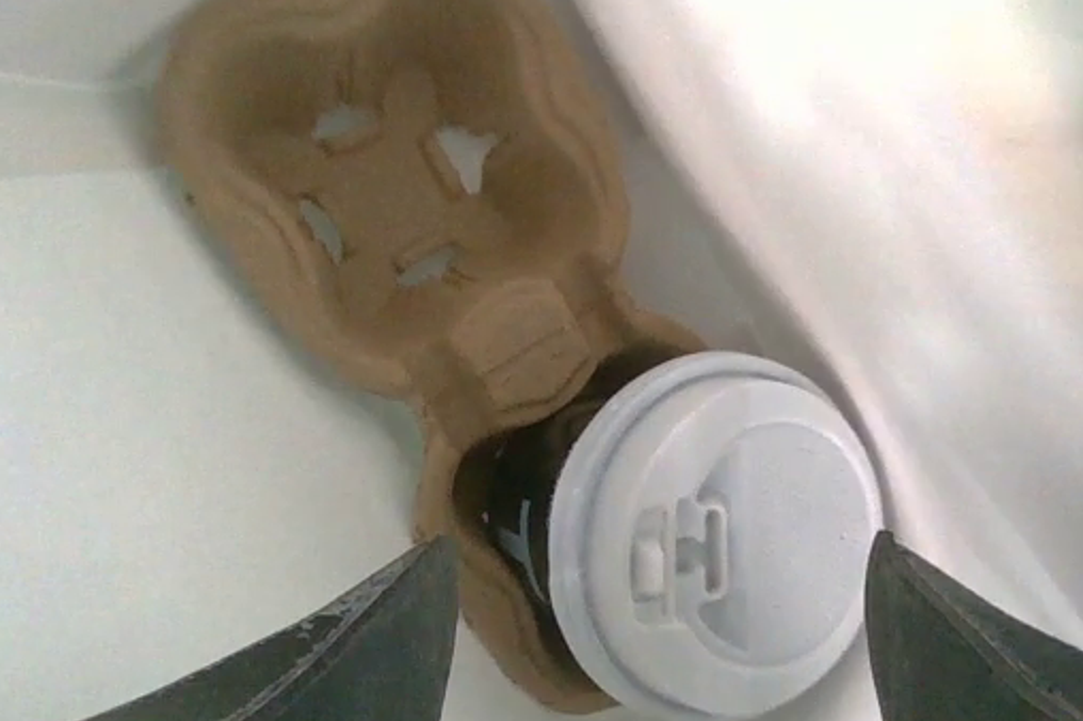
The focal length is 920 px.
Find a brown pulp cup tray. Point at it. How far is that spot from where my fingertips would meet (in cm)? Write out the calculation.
Where the fingertips would meet: at (659, 559), depth ≈ 14.9 cm
Brown pulp cup tray: at (399, 33), depth ≈ 23.4 cm
Forward = object depth − fingertip depth = 23.4 − 14.9 = 8.5 cm
Right of the fingertips ≈ -6.7 cm
Down from the fingertips ≈ -12.5 cm
Distance = √(forward² + right² + down²) = √(8.5² + (-6.7)² + (-12.5)²) = 16.5 cm
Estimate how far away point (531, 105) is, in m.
0.256
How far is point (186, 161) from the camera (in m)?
0.208
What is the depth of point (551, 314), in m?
0.254
